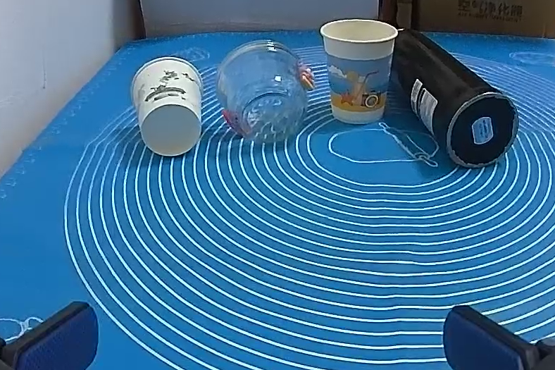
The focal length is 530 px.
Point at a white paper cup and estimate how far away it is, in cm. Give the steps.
Location: (167, 84)
Endpoints: (134, 106), (201, 106)
Apparent size = 201 − 134 = 67 px
Physical size ≈ 5.7 cm
Distance from the camera = focal length × physical size / apparent size = 530 × 5.7 / 67 = 45.1 cm
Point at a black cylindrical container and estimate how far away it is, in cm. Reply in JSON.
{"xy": [465, 112], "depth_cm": 38.1}
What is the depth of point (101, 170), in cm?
43.4
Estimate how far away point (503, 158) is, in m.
0.416
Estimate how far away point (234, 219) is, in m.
0.368
